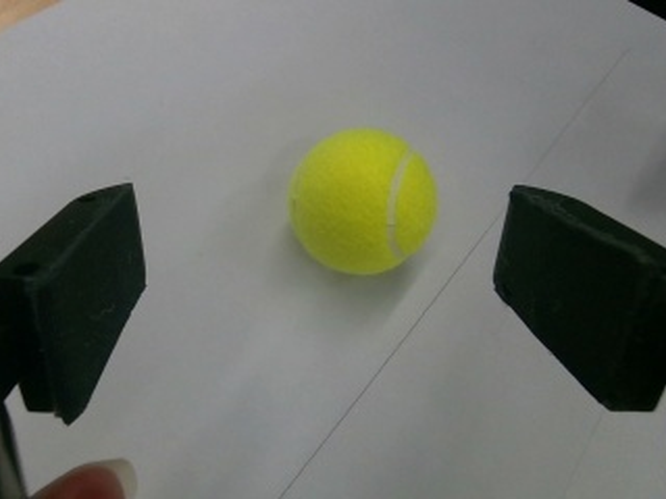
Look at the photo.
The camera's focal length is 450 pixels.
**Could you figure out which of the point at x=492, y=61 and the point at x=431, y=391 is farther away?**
the point at x=492, y=61

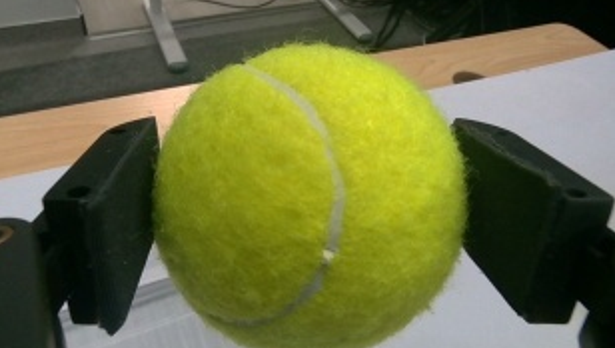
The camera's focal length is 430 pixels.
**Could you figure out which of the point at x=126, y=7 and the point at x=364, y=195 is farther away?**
the point at x=126, y=7

